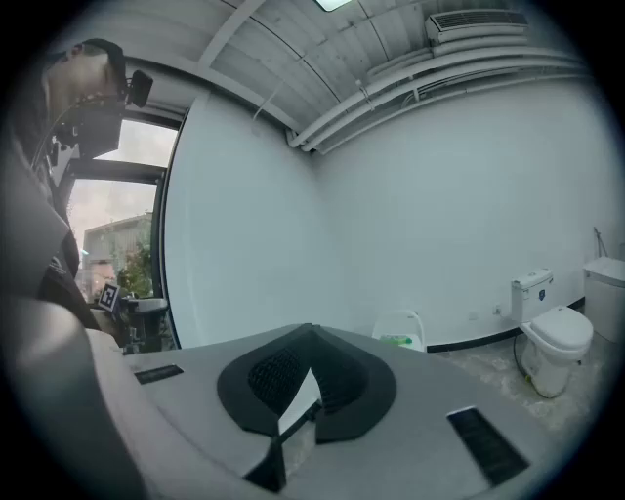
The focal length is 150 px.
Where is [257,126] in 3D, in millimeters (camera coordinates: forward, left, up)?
(1499, 703, 1545)

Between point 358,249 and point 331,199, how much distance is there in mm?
918

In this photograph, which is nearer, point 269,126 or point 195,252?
point 195,252

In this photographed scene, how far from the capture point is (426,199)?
1.520m

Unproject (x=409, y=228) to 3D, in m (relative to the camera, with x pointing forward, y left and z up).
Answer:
(1.660, -1.225, 0.250)

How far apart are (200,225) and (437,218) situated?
2.300 meters

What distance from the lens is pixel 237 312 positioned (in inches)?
30.54

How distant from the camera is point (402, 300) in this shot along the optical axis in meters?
1.691

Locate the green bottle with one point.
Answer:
(397, 341)

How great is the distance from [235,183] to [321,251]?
1169mm

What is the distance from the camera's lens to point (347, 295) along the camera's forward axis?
214.0cm

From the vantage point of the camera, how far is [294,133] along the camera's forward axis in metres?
1.896

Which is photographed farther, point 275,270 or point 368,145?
point 368,145

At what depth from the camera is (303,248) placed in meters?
1.494

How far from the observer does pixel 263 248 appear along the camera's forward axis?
3.562ft

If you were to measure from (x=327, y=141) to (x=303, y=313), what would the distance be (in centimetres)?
262.3

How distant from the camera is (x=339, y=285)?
1855 mm

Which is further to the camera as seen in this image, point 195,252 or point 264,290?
point 264,290
